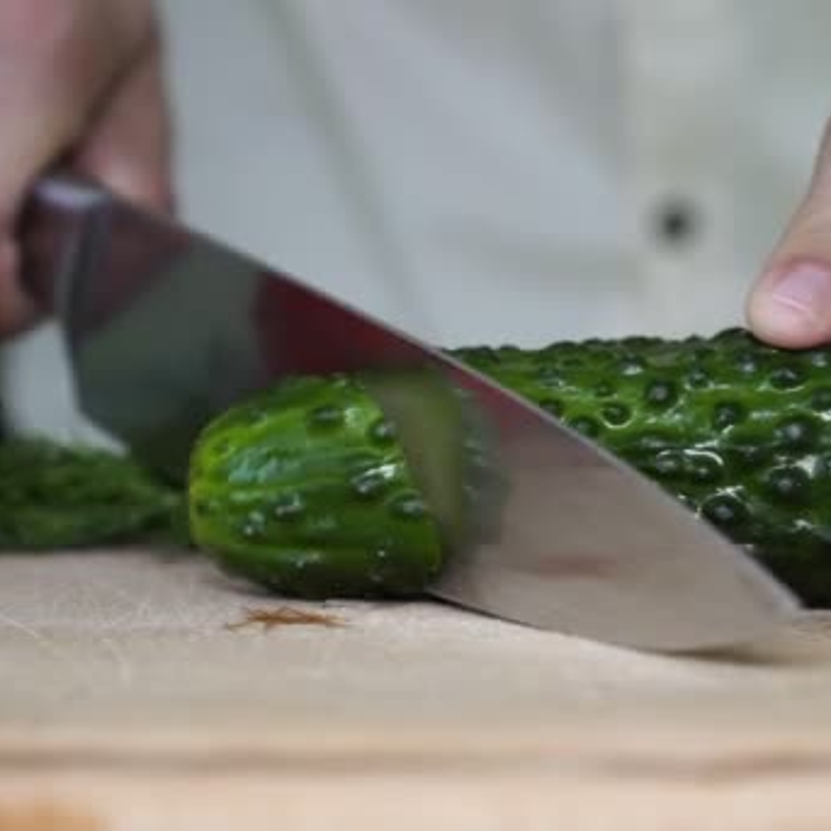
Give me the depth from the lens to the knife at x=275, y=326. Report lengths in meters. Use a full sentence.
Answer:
The knife at x=275, y=326 appears at a camera distance of 0.375 meters.
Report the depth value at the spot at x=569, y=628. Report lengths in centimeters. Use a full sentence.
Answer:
The spot at x=569, y=628 appears at a camera distance of 31.9 centimeters.
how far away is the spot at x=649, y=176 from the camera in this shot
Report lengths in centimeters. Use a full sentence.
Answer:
The distance from the camera to the spot at x=649, y=176 is 56.2 centimeters.
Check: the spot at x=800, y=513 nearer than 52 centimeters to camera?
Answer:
yes
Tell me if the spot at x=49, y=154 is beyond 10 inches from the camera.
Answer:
yes
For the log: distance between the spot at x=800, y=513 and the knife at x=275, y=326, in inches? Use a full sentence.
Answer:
The spot at x=800, y=513 and the knife at x=275, y=326 sit about 3.3 inches from each other.
